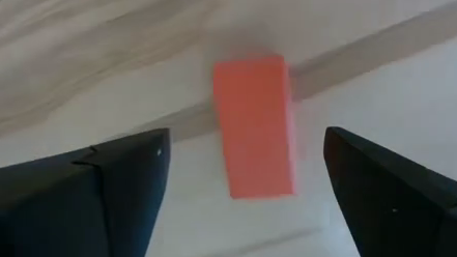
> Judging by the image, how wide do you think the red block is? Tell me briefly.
Edge to edge, the red block spans 3.0 centimetres.
